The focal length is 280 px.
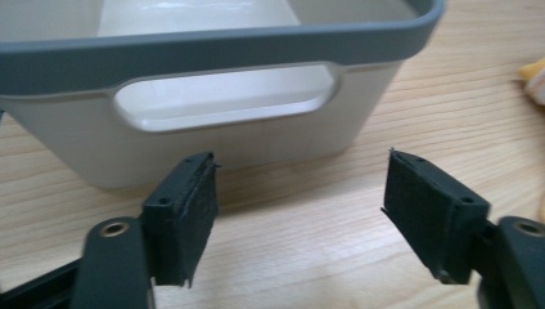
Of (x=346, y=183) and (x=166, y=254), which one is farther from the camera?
(x=346, y=183)

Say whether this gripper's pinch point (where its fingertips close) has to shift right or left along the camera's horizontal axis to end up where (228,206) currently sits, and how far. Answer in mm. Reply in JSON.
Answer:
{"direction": "left", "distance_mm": 34}

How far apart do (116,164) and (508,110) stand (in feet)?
0.930

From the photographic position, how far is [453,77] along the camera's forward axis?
243mm

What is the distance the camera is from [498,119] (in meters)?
0.215

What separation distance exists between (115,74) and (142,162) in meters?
0.059

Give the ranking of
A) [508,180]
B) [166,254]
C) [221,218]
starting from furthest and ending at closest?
[508,180]
[221,218]
[166,254]

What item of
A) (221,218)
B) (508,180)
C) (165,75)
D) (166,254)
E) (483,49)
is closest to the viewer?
(166,254)

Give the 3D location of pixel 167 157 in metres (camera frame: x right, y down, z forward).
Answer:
(-0.052, 0.001, 0.139)

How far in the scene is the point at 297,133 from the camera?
148mm

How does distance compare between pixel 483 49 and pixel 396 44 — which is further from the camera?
pixel 483 49

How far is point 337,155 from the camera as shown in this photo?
0.180 meters

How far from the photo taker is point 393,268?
0.460 feet

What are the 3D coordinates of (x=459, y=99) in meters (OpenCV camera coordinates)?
(0.152, -0.045, 0.225)

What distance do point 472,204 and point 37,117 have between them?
0.139 meters

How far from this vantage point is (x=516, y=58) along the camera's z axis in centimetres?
27.1

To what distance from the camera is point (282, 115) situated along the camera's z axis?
12.8cm

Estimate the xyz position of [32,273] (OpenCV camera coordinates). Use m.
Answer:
(-0.109, 0.054, 0.126)

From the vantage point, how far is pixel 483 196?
0.561 ft

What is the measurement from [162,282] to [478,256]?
0.257 ft

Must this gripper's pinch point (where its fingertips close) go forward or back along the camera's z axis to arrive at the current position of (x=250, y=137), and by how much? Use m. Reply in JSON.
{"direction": "forward", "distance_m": 0.027}

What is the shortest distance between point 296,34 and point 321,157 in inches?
3.84

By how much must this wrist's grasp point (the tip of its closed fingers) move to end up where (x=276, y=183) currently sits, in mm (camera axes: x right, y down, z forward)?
(-7, 9, 50)

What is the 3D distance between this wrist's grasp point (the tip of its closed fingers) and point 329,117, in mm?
44

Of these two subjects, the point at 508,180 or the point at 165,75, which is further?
the point at 508,180

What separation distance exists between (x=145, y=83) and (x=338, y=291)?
187 mm

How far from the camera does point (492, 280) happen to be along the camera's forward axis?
0.062m
